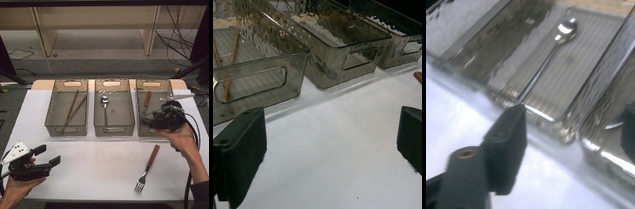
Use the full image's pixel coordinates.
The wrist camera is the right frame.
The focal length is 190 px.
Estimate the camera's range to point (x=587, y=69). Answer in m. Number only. 0.289
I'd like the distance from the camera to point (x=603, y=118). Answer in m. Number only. 0.224
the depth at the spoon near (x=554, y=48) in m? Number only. 0.331
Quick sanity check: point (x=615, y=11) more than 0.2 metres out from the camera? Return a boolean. true
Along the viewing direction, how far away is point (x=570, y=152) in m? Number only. 0.235
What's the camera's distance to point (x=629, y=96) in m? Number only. 0.242
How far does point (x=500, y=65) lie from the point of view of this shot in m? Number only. 0.348
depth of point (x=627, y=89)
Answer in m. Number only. 0.242
